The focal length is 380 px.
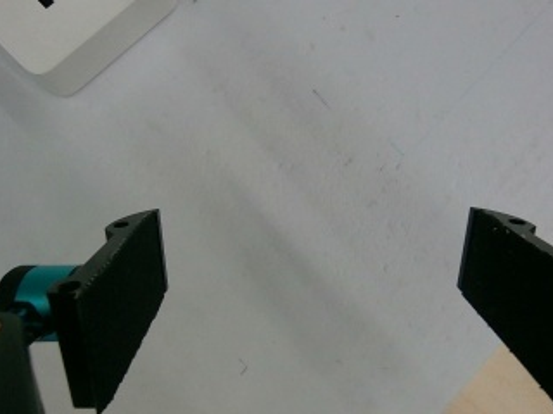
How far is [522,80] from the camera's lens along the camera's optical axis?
9.10 inches

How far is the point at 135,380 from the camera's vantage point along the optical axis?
0.635 feet

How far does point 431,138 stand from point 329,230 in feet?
0.269

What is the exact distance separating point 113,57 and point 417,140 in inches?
6.90

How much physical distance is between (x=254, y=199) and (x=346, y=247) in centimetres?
5.8

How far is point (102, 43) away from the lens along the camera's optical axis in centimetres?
18.2

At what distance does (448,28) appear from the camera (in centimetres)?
22.7

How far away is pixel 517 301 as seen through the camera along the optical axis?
0.261 feet

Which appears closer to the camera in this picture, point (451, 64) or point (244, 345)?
point (244, 345)

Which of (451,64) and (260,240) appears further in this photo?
(451,64)

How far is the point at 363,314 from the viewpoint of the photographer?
21.1 centimetres

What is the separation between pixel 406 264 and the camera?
0.216m

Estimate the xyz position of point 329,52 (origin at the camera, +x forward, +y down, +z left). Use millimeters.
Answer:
(216, -89, -30)

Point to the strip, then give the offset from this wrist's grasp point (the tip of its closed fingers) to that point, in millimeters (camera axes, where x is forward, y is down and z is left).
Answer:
(69,40), offset (58, -83, 103)

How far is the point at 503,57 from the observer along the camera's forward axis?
231 mm

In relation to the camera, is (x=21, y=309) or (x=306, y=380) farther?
(x=306, y=380)

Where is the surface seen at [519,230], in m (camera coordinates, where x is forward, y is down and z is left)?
(0.083, 0.005, -0.053)

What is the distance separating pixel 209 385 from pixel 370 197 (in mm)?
135
